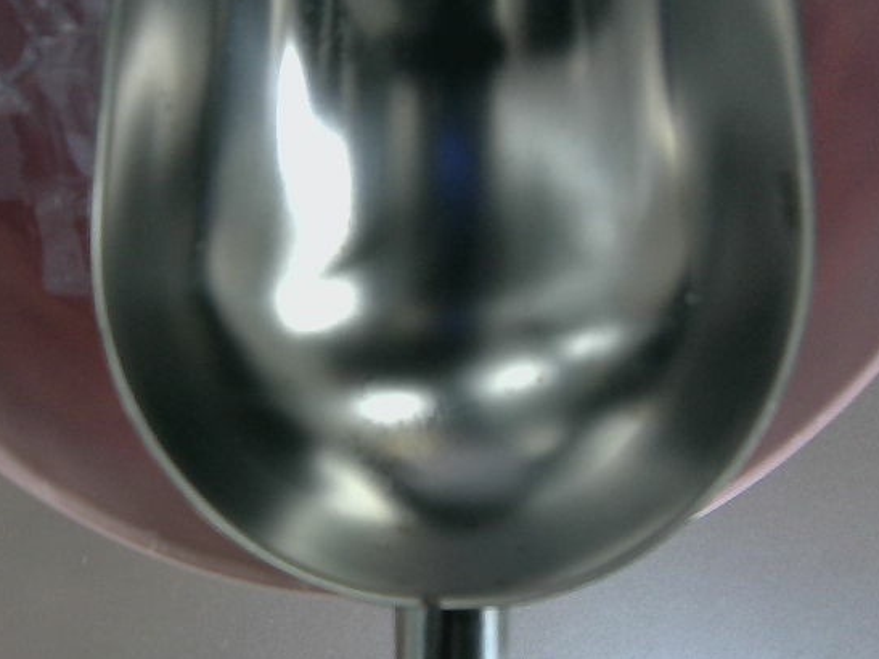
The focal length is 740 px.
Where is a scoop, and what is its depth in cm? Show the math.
Location: (510, 404)
Opposite edges: (110, 356), (789, 356)
Span in pixels = 789 − 110 = 679 px
Physical span ≈ 12.8 cm
Depth = focal length × physical span ÷ span in pixels = 740 × 12.8 ÷ 679 = 13.9 cm
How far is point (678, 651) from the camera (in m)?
0.29
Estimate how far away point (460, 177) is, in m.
0.15
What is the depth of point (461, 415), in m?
0.15
